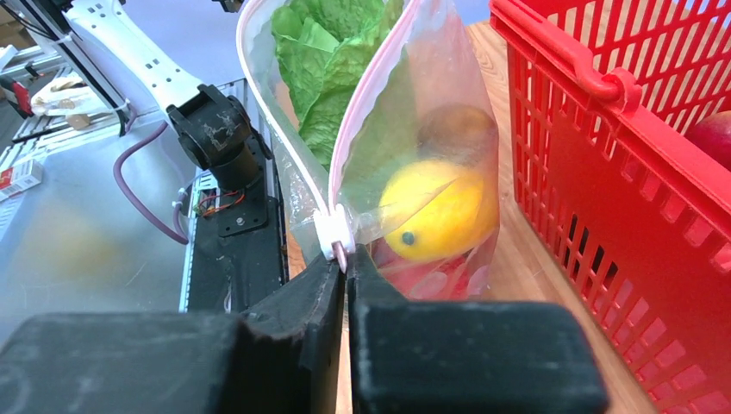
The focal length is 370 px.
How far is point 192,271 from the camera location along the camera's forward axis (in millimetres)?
473

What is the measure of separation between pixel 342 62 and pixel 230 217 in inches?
15.73

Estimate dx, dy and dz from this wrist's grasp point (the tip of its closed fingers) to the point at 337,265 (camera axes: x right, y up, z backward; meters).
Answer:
(-0.002, -0.001, 0.035)

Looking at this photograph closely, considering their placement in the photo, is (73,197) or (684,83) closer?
(684,83)

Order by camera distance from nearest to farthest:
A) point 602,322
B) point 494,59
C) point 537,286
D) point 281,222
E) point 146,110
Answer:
point 602,322
point 537,286
point 281,222
point 494,59
point 146,110

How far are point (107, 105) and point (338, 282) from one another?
0.83 m

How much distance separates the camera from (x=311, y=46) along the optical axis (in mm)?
170

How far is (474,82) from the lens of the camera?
18.7 centimetres

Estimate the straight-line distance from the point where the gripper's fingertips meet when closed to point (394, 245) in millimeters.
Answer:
29

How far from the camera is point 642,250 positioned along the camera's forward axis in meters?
0.22

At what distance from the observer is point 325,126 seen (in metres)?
0.17

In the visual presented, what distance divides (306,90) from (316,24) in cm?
3.2

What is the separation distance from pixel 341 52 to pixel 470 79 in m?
0.07

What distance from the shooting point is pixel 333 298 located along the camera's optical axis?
9.5 centimetres

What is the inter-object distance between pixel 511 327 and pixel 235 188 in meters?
0.54

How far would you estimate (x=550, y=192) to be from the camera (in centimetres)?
32.1

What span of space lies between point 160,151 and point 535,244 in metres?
0.63

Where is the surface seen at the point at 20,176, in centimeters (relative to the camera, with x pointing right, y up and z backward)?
(-61.9, 5.2, -66.4)

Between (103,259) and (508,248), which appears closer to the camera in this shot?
(508,248)

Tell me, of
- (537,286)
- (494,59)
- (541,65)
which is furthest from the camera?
(494,59)

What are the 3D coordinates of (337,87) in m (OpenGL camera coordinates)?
(-0.011, 0.053, -0.167)

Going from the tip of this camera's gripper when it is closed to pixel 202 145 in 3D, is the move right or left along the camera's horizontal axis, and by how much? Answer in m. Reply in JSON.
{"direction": "left", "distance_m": 0.184}

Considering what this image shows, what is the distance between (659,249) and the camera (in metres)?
0.21

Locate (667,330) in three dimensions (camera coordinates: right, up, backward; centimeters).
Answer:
(19.0, -7.8, -22.8)

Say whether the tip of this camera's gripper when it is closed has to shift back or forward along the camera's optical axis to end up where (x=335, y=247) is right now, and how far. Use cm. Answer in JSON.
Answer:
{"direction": "back", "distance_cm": 2.9}

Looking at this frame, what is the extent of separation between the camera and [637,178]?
20.2 centimetres

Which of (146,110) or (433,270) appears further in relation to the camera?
(146,110)
